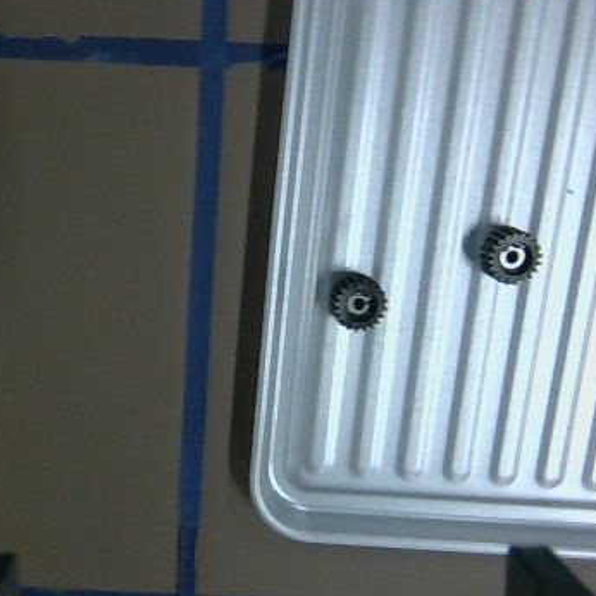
From the camera's view, which way would the gear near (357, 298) have to be slid to move it toward the gripper, left or right? left
Answer false or true: in the wrist camera view, the gripper is to the left of the gear. true
